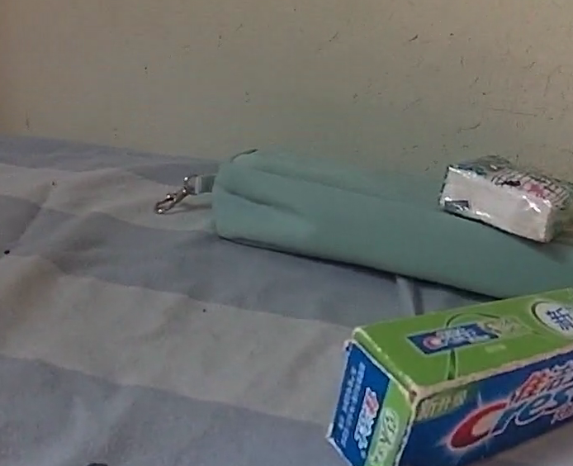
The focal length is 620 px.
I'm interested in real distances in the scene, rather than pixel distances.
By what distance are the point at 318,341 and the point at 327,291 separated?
3.8cm

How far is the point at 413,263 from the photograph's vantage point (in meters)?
0.272

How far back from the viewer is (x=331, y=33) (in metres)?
0.364

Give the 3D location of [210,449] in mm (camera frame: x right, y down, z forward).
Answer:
(-22, 63, 171)

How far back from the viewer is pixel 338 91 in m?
0.378

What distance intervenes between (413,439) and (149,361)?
0.096 meters

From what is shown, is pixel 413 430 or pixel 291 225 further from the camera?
pixel 291 225

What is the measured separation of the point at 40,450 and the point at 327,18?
29.4cm

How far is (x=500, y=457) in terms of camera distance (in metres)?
0.183

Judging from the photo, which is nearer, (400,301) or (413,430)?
(413,430)

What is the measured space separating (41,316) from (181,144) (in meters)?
0.209

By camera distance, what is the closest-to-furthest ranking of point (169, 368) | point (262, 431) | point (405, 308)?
point (262, 431) → point (169, 368) → point (405, 308)

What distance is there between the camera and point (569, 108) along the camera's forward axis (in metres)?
0.359

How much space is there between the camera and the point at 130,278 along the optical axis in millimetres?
251

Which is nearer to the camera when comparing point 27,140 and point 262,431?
point 262,431

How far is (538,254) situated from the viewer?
25.7 cm

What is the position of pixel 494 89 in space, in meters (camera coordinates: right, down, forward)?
(0.128, -0.092, 0.363)

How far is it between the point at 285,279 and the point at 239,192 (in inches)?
2.11

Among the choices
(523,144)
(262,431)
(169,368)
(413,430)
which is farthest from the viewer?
(523,144)

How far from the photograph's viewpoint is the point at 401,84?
0.371 m

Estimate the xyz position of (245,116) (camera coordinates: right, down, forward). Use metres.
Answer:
(-0.026, -0.076, 0.393)

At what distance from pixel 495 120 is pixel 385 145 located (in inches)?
2.86

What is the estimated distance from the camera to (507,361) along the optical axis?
165 millimetres
